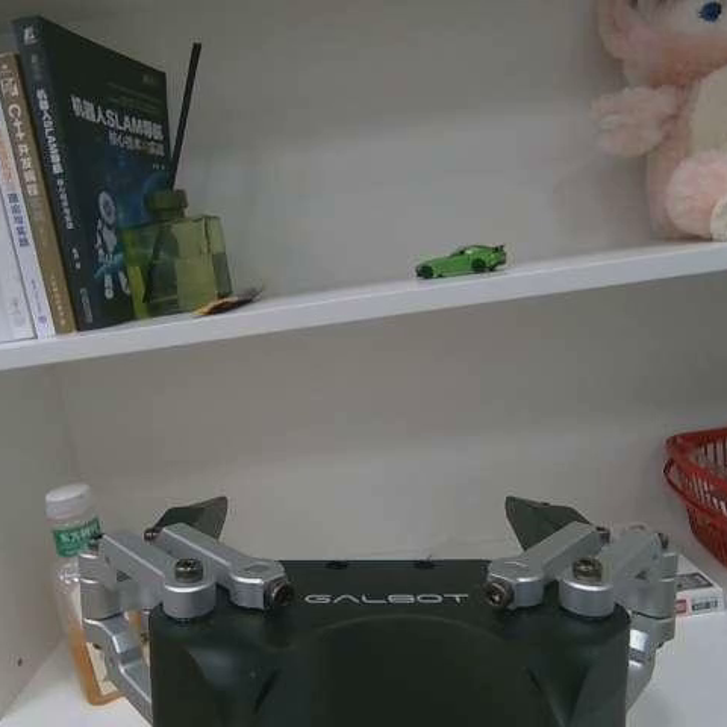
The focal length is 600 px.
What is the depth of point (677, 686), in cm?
48.0
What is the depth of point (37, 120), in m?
0.50
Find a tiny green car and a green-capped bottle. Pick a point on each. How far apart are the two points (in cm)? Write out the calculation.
Tiny green car: at (461, 262), depth ≈ 52.6 cm
Green-capped bottle: at (76, 530), depth ≈ 54.2 cm
Difference in the image plane ≈ 42.4 cm
Depth difference = 54.2 - 52.6 = 1.6 cm
Total distance = sqrt(difference in the image plane^2 + depth difference^2) = sqrt(42.4^2 + 1.6^2) = 42.4 cm
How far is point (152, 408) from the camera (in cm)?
73.7
